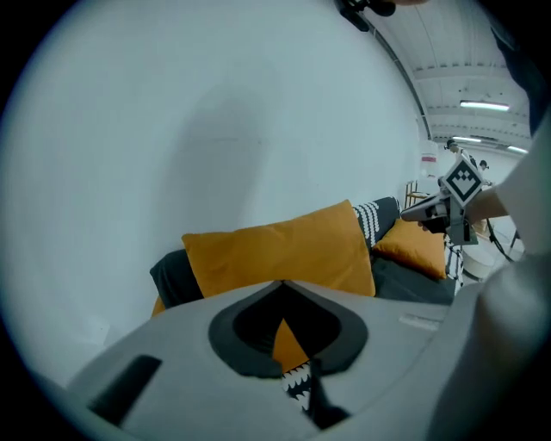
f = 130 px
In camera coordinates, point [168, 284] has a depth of 24.9 cm.
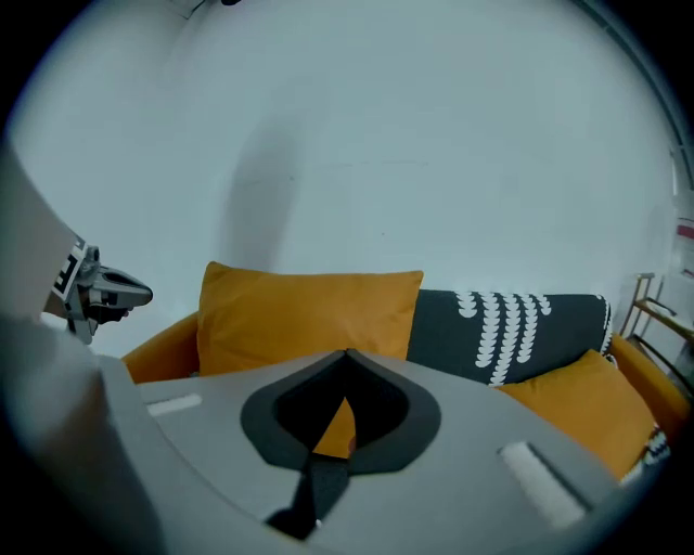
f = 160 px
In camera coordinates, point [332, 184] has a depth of 36.7 cm.
